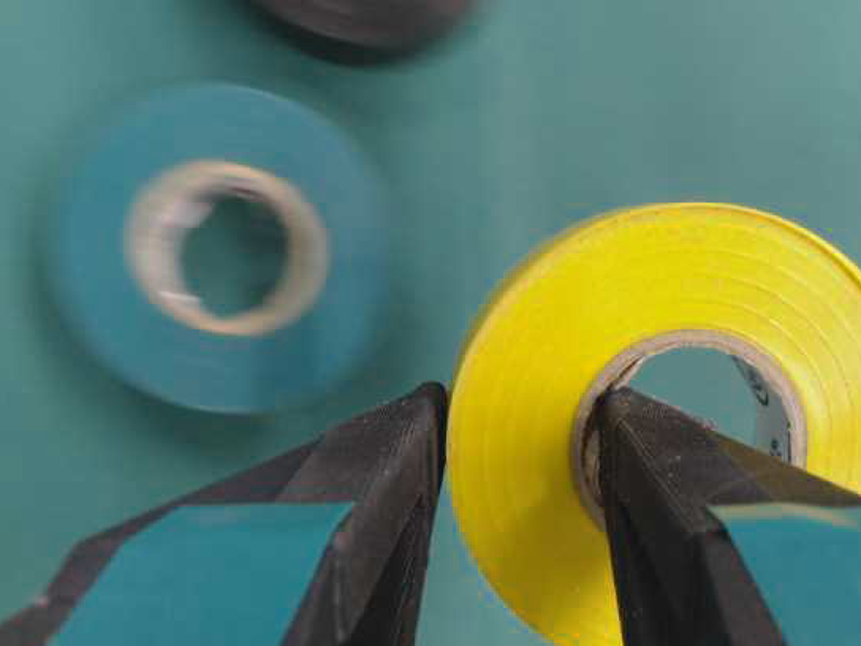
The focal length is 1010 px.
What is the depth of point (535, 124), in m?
0.248
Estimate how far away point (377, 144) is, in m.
0.242
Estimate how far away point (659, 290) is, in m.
0.144
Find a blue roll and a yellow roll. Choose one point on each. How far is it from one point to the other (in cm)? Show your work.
Blue roll: at (195, 146), depth: about 22.0 cm
Yellow roll: at (638, 276), depth: about 14.4 cm
Difference in the image plane: about 9.2 cm
Depth difference = 22.0 - 14.4 = 7.6 cm
Straight-line distance = sqrt(difference in the image plane^2 + depth difference^2) = sqrt(9.2^2 + 7.6^2) = 11.9 cm
